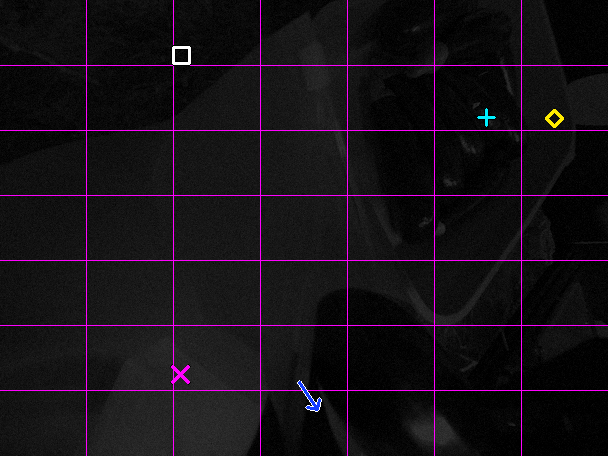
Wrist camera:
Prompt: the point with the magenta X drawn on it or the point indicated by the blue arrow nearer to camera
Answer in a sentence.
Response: In the depth comparison of the point with the magenta X drawn on it and the point indicated by the blue arrow, the closer one is the point indicated by the blue arrow.

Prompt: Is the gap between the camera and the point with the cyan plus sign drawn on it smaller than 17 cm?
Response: no

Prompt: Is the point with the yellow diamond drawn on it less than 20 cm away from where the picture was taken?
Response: no

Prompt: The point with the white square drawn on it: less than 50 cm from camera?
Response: yes

